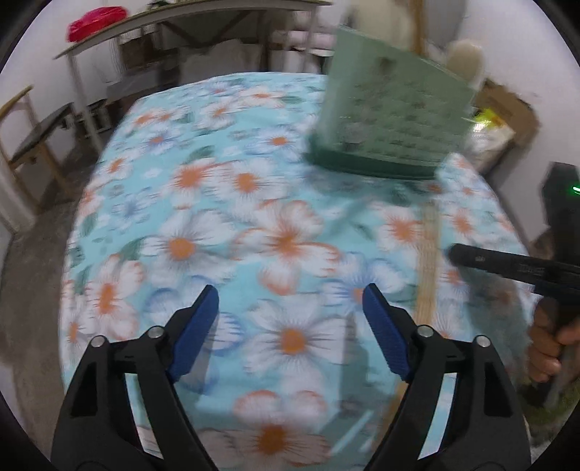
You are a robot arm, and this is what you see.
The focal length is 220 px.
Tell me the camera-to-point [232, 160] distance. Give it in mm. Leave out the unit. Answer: 194
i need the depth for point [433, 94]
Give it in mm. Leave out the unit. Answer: 137
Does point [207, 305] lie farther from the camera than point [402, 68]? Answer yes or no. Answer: No
